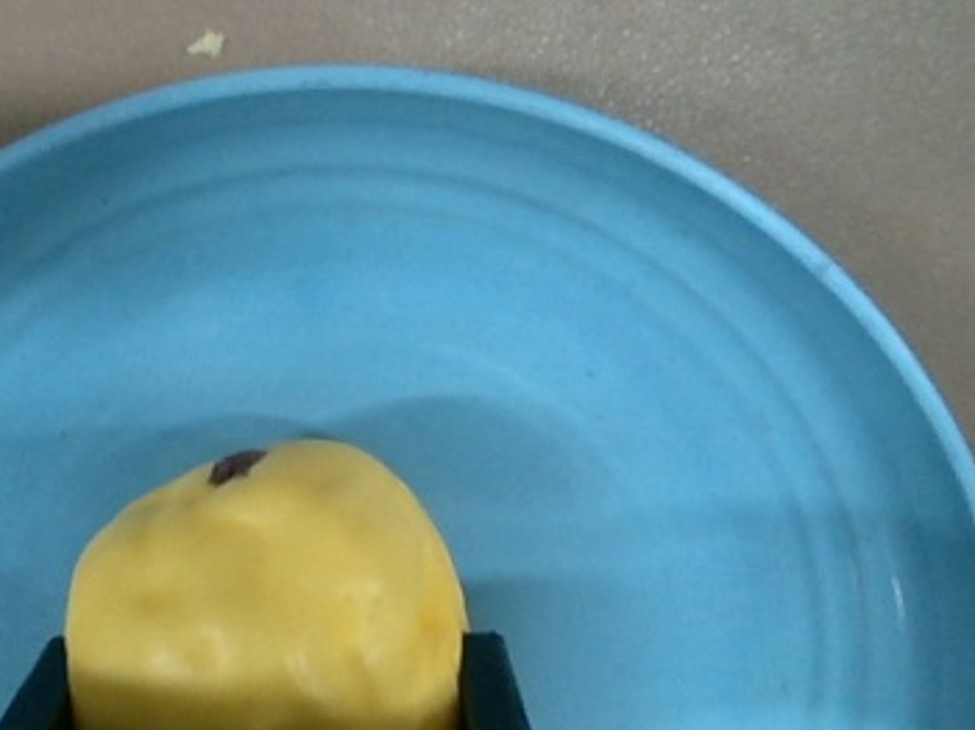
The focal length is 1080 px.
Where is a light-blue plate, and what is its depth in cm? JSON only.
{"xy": [703, 488], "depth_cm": 16.3}
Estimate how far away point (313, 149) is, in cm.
15.2
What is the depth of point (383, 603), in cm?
13.1
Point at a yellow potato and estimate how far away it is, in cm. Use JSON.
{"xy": [268, 608], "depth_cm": 12.8}
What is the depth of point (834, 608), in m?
0.161
